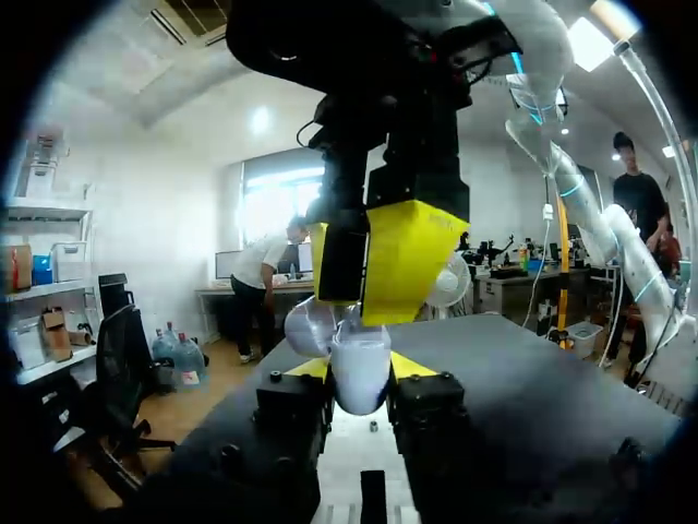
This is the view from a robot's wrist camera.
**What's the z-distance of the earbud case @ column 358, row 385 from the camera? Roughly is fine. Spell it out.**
eight centimetres

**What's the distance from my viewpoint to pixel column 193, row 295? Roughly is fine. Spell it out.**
two hundred twenty-one centimetres

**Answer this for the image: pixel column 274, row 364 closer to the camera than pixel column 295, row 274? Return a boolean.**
true

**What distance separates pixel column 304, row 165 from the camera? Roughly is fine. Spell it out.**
two hundred eighty-six centimetres

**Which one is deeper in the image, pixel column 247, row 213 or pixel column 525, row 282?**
pixel column 247, row 213

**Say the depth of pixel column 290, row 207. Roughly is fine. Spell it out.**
two hundred ninety-seven centimetres

